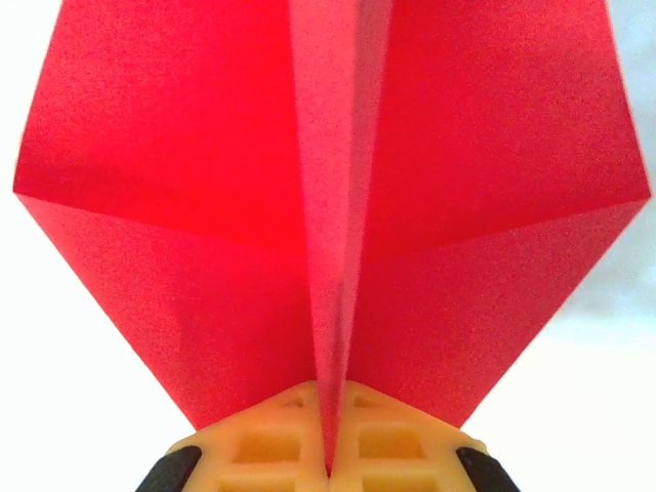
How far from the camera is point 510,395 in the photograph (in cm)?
12.2

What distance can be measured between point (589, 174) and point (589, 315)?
0.168ft

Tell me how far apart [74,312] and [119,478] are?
74 mm

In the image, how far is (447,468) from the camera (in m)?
0.058

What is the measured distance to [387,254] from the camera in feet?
0.235

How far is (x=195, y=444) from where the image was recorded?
65 millimetres

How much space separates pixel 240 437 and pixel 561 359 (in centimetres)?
9.5

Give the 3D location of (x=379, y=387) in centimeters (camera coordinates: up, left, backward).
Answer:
(-3.1, -1.2, -9.0)

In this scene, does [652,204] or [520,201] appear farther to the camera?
[652,204]

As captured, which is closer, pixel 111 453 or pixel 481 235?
pixel 481 235

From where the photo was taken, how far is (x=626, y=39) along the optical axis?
0.318 ft

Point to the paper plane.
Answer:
(205, 205)

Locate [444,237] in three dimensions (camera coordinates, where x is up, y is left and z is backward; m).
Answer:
(0.002, -0.021, -0.073)

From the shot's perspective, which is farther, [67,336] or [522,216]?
[67,336]

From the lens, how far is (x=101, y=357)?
157 millimetres

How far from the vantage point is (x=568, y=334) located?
0.114 meters

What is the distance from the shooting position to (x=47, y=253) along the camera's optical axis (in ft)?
0.503
